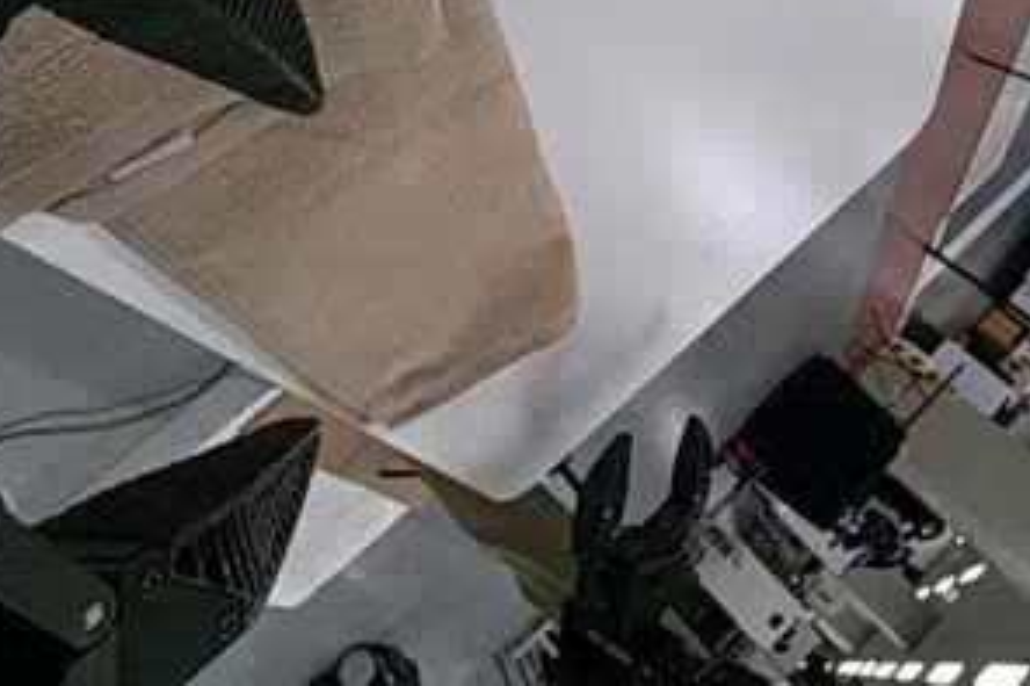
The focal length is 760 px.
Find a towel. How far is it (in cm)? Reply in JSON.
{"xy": [360, 224], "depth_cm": 34.0}
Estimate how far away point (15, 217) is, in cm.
24.1
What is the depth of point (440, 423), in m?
0.516
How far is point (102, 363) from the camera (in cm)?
133.8
